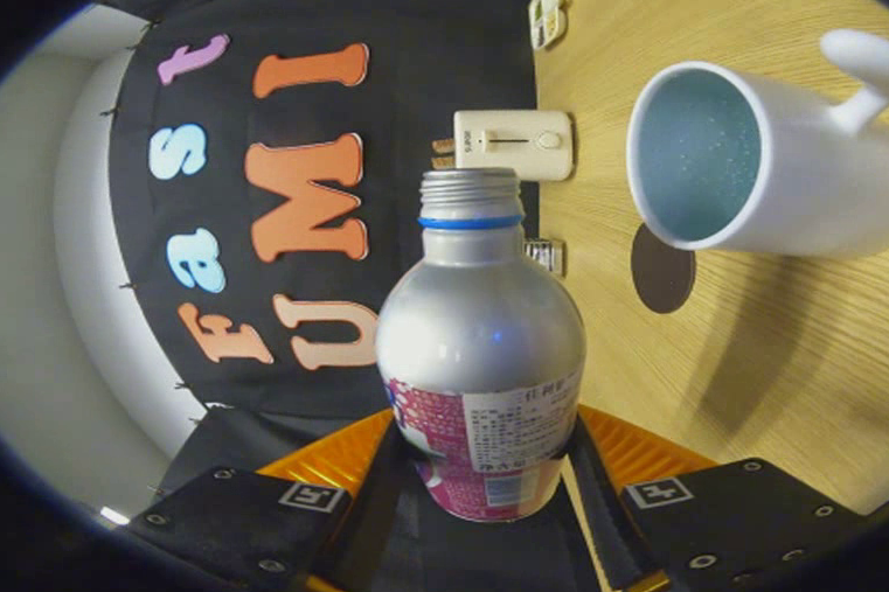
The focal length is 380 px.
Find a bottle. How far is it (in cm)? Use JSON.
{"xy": [478, 321], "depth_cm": 9.7}
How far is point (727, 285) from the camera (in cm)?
20.7
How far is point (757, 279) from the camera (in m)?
0.177
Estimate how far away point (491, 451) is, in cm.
10.5
